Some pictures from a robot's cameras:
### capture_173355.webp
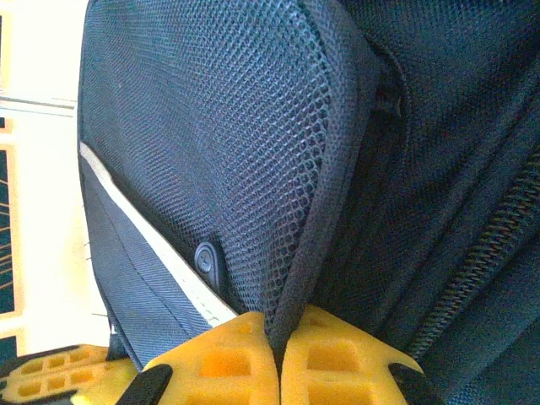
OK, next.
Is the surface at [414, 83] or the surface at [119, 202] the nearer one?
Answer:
The surface at [414, 83].
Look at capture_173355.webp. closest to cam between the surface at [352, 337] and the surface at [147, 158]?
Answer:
The surface at [352, 337].
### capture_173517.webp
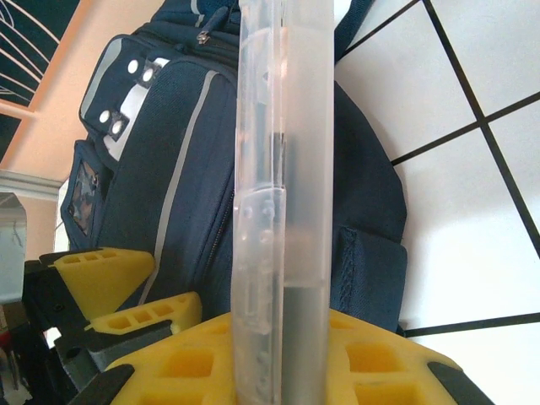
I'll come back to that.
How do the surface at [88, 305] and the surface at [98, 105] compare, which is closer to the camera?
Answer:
The surface at [88, 305].
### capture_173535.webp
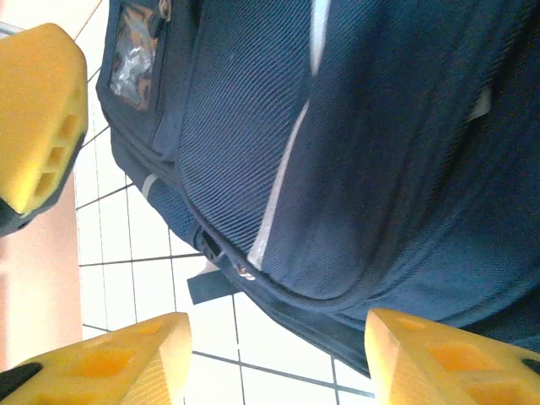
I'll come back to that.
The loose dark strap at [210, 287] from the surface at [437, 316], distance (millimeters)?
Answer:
226 mm.
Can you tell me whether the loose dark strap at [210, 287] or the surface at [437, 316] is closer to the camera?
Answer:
The surface at [437, 316].
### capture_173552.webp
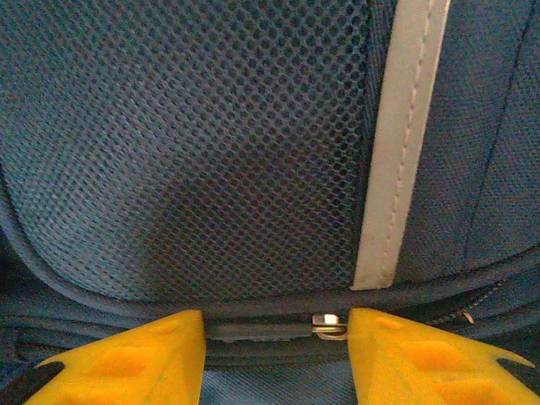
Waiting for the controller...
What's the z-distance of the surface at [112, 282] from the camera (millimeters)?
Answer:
96 mm.
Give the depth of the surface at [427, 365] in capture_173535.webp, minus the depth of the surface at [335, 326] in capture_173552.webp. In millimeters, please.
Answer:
-34 mm.
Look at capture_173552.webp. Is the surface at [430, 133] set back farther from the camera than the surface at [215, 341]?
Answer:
No.
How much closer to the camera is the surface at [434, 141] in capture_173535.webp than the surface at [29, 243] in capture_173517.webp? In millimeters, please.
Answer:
647 mm.
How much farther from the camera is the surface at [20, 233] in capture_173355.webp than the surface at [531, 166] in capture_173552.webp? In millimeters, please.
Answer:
538 mm.
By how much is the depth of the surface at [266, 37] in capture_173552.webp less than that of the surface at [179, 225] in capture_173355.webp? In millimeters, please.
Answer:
62 mm.
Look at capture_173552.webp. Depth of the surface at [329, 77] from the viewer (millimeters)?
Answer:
73 mm.
